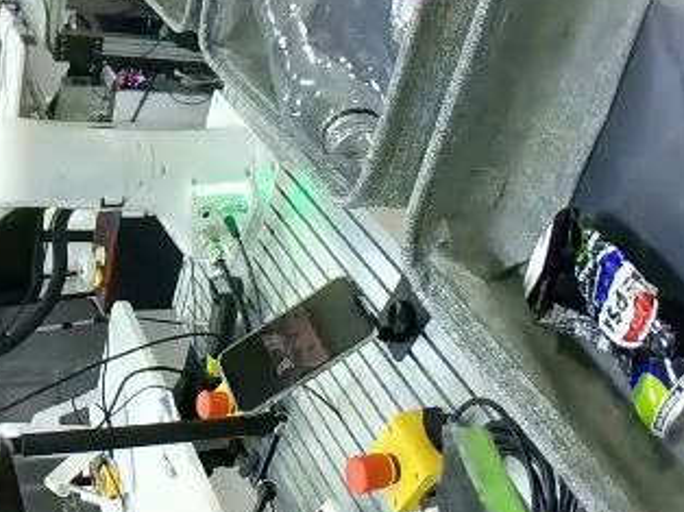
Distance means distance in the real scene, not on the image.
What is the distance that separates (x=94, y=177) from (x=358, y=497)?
1.697 ft

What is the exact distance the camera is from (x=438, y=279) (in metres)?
0.437

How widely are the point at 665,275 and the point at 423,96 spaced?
0.167m

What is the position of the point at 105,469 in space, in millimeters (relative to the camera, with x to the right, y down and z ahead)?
(-415, 386, 1331)

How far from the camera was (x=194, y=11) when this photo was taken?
698mm

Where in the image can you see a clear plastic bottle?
(330, 35)

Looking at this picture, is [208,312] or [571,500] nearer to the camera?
[571,500]

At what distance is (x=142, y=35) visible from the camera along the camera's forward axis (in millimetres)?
2582

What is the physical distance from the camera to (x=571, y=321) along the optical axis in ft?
1.327

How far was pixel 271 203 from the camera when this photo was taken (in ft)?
3.383

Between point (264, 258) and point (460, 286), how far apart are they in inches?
25.17

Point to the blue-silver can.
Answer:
[624,325]

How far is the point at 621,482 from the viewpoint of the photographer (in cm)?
33.8

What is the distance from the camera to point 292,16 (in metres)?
0.676

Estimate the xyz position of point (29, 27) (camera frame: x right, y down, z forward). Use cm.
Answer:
(-100.5, -75.6, 235.8)

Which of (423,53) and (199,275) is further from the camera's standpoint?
(199,275)

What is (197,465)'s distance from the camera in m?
1.044

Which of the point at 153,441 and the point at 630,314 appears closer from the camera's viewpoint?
the point at 630,314

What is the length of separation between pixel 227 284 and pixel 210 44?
1.577 ft
